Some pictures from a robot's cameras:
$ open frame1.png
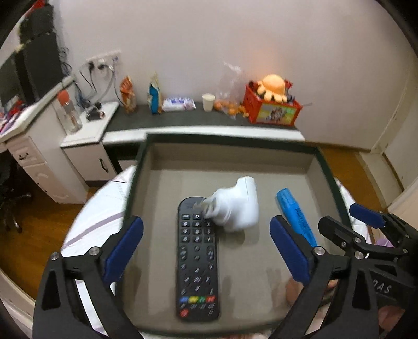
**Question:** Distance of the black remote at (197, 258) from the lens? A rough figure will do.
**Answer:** 153 mm

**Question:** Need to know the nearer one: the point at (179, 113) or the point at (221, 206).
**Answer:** the point at (221, 206)

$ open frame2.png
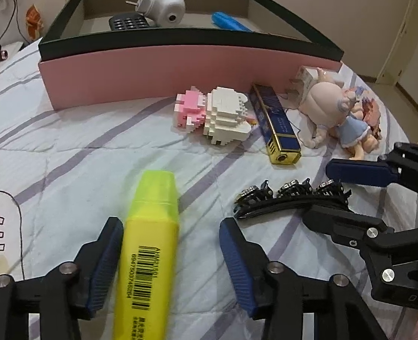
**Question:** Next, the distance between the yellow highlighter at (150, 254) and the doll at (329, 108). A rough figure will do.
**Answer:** 166 mm

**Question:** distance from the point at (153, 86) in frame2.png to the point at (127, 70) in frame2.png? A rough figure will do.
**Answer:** 25 mm

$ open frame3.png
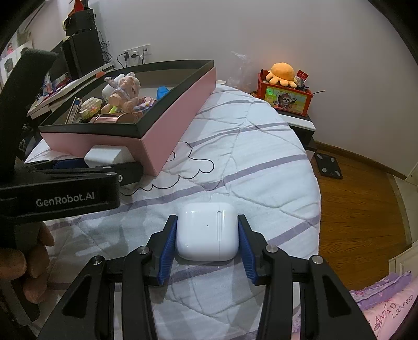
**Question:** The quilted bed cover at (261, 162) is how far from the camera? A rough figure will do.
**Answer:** 153 mm

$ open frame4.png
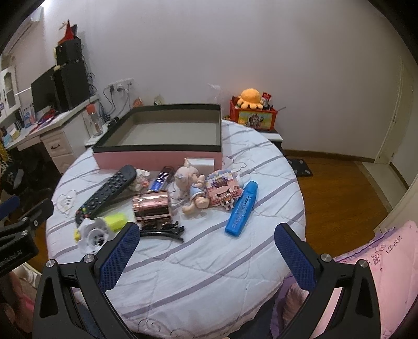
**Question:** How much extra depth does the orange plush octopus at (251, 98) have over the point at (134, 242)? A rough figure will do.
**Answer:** 894 mm

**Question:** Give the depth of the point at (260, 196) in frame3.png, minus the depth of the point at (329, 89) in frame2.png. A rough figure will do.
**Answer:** -34 mm

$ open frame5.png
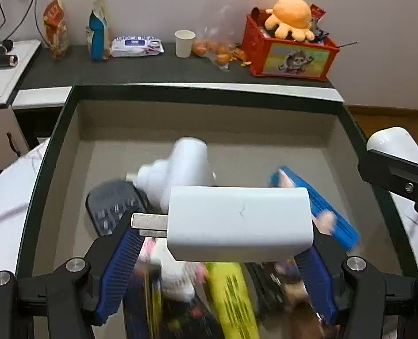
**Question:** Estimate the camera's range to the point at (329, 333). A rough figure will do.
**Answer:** 140 mm

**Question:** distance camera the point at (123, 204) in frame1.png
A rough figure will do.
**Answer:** 202 mm

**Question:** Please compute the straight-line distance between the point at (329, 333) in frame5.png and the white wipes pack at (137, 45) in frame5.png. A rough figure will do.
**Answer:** 1002 mm

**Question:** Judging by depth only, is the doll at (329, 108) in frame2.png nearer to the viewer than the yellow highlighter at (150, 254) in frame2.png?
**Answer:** no

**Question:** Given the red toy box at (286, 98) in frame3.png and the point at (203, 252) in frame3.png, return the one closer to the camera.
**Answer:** the point at (203, 252) in frame3.png

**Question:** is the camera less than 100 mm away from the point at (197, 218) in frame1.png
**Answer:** no

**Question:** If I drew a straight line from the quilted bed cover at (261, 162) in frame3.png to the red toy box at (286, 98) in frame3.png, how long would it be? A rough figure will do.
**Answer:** 855 mm

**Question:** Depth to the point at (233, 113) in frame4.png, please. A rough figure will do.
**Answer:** 1092 mm

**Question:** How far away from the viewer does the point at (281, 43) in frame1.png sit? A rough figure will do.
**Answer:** 671 mm

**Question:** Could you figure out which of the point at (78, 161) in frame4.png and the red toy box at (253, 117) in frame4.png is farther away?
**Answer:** the red toy box at (253, 117) in frame4.png

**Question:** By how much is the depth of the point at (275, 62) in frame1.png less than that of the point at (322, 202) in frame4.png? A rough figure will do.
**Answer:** 321 mm

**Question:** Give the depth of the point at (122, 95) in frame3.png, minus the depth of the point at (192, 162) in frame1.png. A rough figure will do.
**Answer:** -76 mm

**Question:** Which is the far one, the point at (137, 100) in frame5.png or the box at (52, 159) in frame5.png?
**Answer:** the point at (137, 100) in frame5.png

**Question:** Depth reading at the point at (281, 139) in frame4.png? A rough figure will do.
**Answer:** 1035 mm

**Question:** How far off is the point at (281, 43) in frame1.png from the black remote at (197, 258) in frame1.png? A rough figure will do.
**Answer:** 1128 mm

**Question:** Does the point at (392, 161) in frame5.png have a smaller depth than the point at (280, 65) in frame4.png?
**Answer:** yes

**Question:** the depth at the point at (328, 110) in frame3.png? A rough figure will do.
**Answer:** 897 mm

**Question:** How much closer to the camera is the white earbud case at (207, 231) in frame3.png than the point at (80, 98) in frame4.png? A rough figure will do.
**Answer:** 750 mm

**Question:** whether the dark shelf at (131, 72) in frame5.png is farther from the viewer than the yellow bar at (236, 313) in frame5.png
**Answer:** yes

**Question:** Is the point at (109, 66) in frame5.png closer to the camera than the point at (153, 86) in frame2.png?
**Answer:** no

